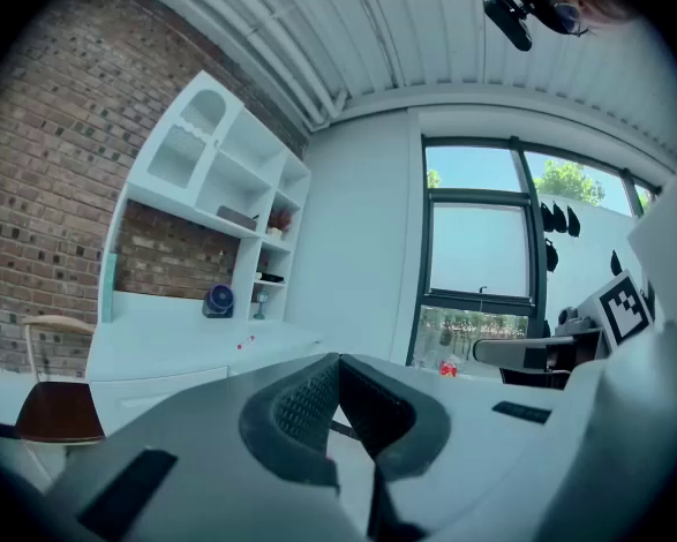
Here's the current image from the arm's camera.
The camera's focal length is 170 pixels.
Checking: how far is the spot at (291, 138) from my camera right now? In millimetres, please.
1422mm
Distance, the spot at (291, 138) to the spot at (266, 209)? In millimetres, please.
1034mm
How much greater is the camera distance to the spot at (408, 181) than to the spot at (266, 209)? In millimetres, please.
144mm
